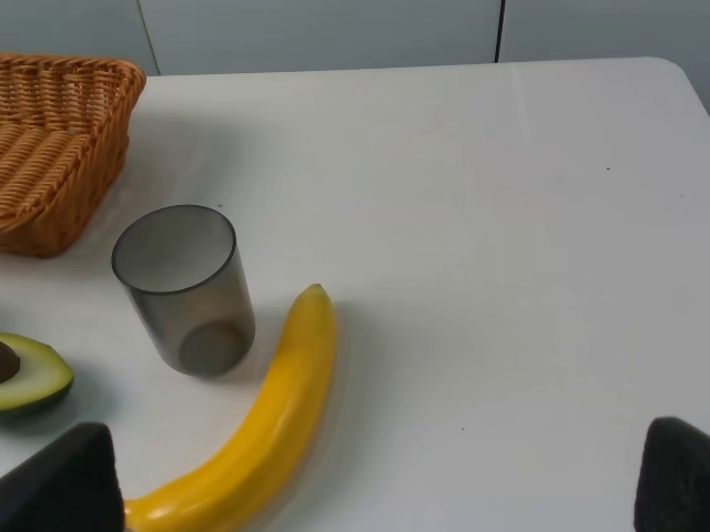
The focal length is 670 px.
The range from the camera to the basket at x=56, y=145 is 0.57 m.
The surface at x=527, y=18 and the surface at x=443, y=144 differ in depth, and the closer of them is the surface at x=443, y=144.
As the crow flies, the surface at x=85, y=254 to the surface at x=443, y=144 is 0.30 m.
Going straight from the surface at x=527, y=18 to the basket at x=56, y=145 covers 0.47 m.
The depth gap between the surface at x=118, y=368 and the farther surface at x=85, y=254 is 0.07 m.
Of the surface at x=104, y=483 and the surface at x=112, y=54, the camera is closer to the surface at x=104, y=483.
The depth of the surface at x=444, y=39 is 0.71 m.
